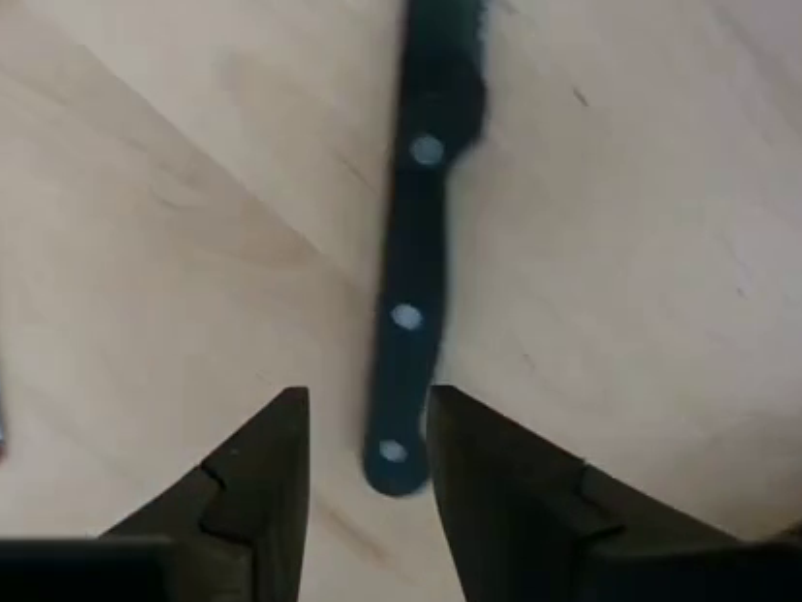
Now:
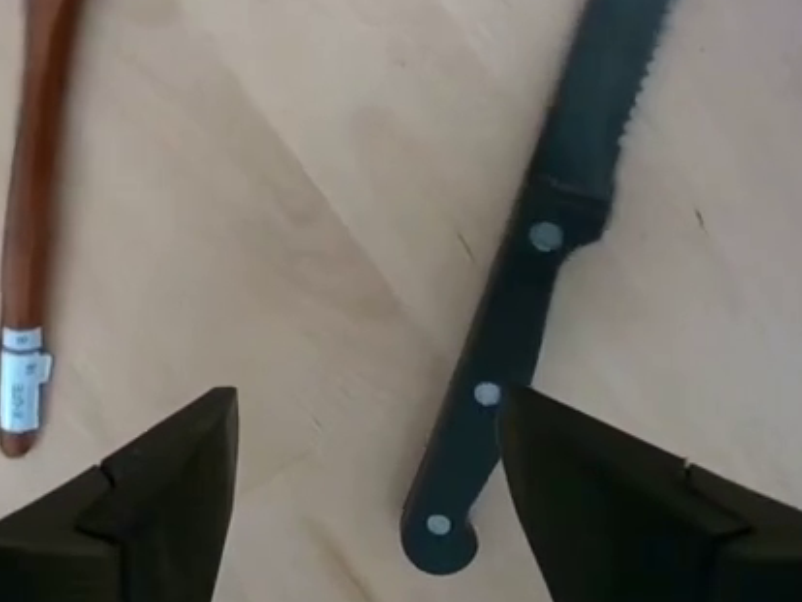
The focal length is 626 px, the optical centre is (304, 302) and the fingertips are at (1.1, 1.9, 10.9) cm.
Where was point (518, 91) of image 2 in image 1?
[372, 9]
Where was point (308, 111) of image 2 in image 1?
[174, 71]
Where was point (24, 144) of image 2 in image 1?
out of view
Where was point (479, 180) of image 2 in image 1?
[355, 106]
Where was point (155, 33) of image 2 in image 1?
out of view
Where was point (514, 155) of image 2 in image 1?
[382, 75]
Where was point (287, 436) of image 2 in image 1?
[243, 396]
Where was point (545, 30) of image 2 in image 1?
out of view
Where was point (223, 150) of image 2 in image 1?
[99, 128]
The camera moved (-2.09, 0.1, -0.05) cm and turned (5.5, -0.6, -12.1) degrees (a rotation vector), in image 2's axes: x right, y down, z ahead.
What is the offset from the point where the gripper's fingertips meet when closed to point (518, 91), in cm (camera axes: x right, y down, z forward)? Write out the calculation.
Match in image 1: (372, 9)
Lens distortion: small
Corrected for the turn = (372, 9) rotated by (-5.5, 0.6, 12.1) degrees = (428, 99)
Parallax in x = 428 − 518 = -90 px
Pixels from centre = 428 − 304 = 124 px
Depth = (focal length × move right − pixels from centre × move ahead) / parallax = (626 × (-2.09) − 124 × (-0.05)) / (-90) = (-1308.34 − (-6.2)) / (-90) = -1302.14 / (-90) = 14.5 cm
Right of the camera = (x − centre x) × depth / focal length = (518 − 304) × 14.5 / 626 = 5.0 cm
Down from the camera = (y − centre y) × depth / focal length = (91 − 302) × 14.5 / 626 = -4.9 cm
From the fingertips = (right, down, depth) − fingertips = (5.0, -4.9, 14.5) − (1.1, 1.9, 10.9) = (3.9, -6.8, 3.6) cm
If I closed now, would that point be between the fingertips? no
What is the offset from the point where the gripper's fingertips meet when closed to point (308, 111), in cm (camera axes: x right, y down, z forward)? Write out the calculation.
Match in image 1: (174, 71)
Lens distortion: small
Corrected for the turn = (174, 71) rotated by (-5.5, 0.6, 12.1) degrees = (228, 117)
Parallax in x = 228 − 308 = -80 px
Pixels from centre = 228 − 304 = -76 px
Depth = (focal length × move right − pixels from centre × move ahead) / parallax = (626 × (-2.09) − (-76) × (-0.05)) / (-80) = (-1308.34 − 3.8) / (-80) = -1312.14 / (-80) = 16.4 cm
Right of the camera = (x − centre x) × depth / focal length = (308 − 304) × 16.4 / 626 = 0.1 cm
Down from the camera = (y − centre y) × depth / focal length = (111 − 302) × 16.4 / 626 = -5.0 cm
From the fingertips = (right, down, depth) − fingertips = (0.1, -5.0, 16.4) − (1.1, 1.9, 10.9) = (-1.0, -6.9, 5.5) cm
If I closed now, would that point be between the fingertips? no
